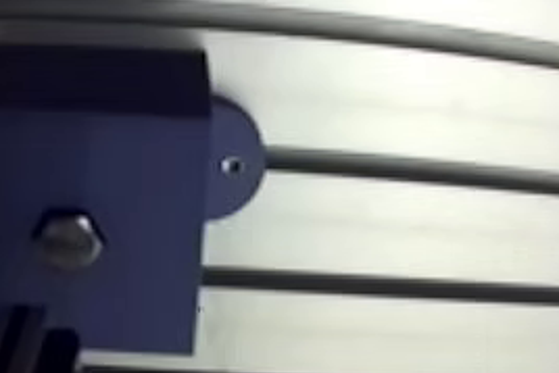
1. Is the width of the bolt at pixel (x=65, y=236) above 3 centimetres?
No
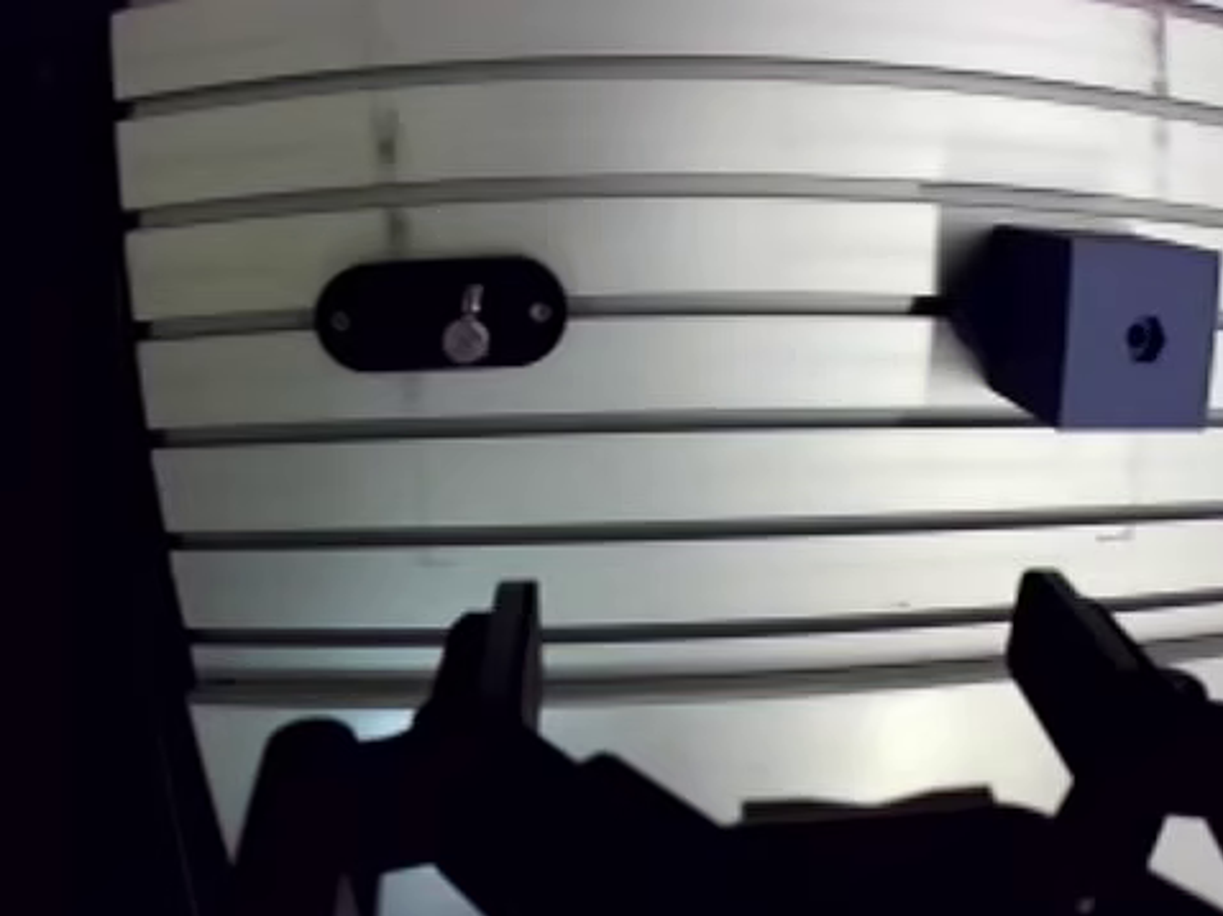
2. Is the width of the black oval holder at pixel (x=461, y=313) above 3 centimetres?
Yes
